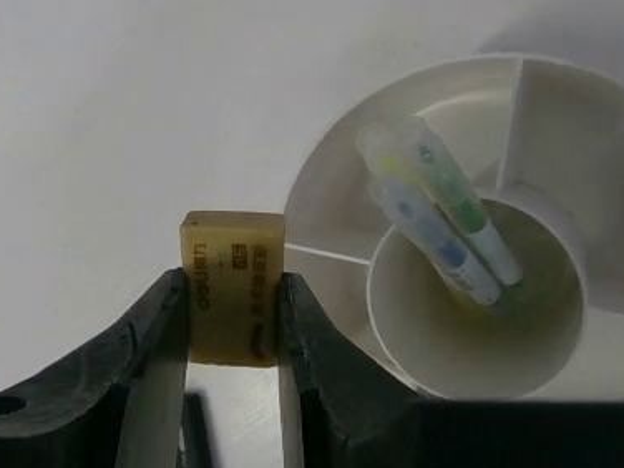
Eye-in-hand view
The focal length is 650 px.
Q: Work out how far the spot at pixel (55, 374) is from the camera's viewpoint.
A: 3.4 in
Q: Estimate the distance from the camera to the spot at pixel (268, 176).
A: 13.4 in
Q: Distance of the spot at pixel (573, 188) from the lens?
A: 10.2 in
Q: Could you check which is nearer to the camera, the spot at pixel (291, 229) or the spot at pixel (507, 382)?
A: The spot at pixel (507, 382)
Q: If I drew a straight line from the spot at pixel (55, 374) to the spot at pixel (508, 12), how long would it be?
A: 10.4 in
